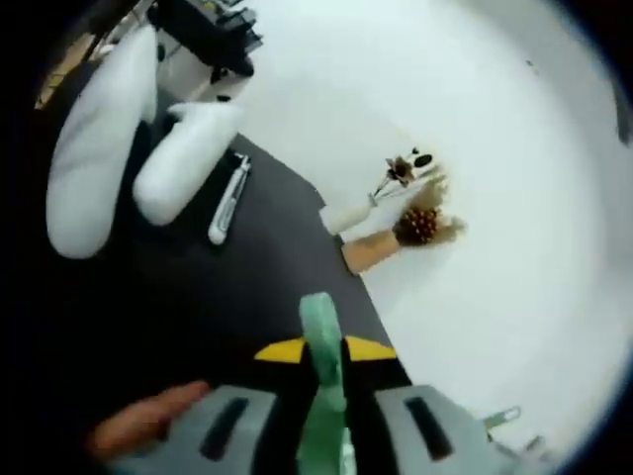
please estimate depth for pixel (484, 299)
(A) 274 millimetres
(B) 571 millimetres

(B)

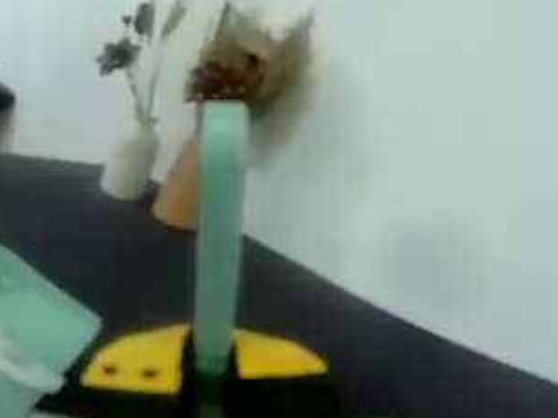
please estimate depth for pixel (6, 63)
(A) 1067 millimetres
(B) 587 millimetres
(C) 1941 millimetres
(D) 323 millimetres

(A)

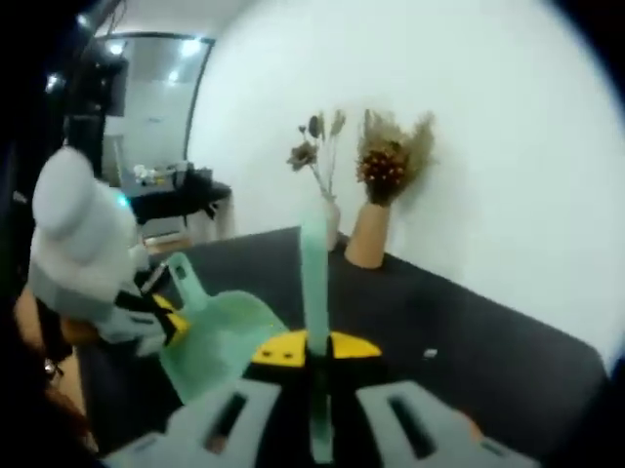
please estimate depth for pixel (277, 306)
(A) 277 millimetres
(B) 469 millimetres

(A)

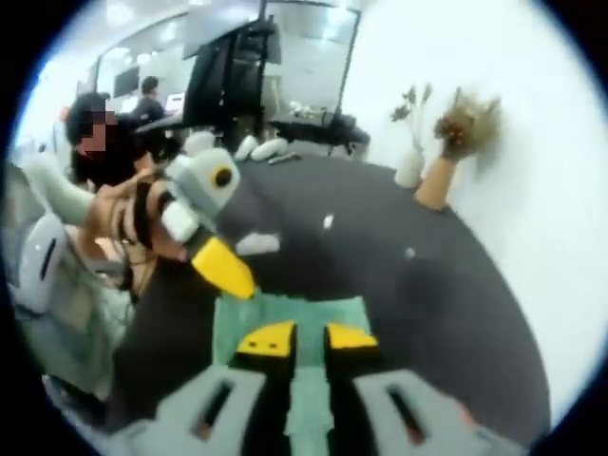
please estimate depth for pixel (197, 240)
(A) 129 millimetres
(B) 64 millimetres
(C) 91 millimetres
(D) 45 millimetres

(A)

